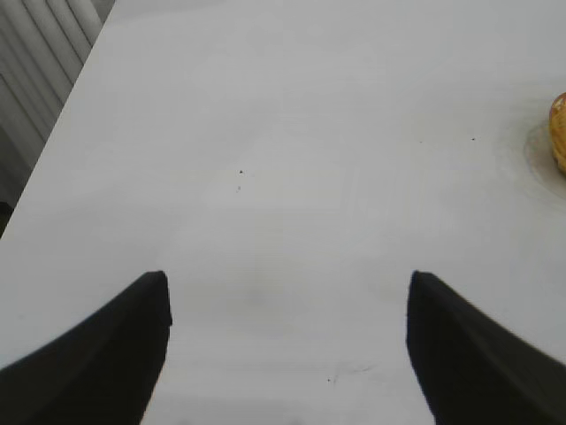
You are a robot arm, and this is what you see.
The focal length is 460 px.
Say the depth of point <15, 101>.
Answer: It's about 772 millimetres away.
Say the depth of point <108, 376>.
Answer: It's about 86 millimetres away.
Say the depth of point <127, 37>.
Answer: It's about 589 millimetres away.
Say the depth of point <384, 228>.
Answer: It's about 414 millimetres away.
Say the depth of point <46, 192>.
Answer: It's about 450 millimetres away.
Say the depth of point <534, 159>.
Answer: It's about 452 millimetres away.
